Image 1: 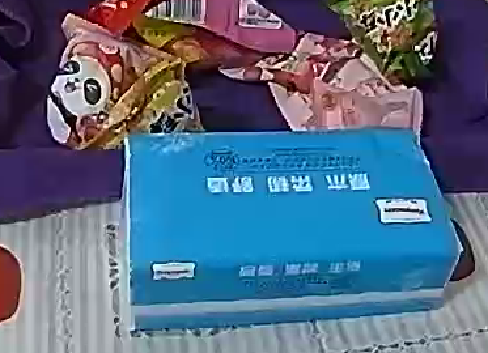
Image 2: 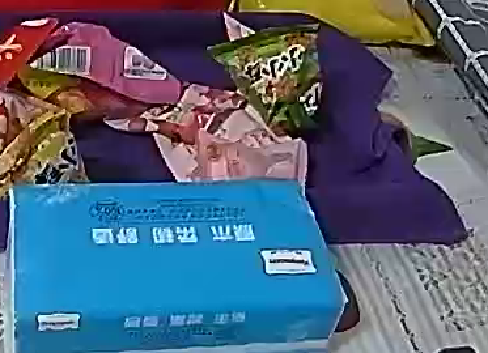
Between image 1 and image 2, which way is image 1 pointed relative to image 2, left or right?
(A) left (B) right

(A) left

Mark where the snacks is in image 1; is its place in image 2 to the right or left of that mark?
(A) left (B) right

(A) left

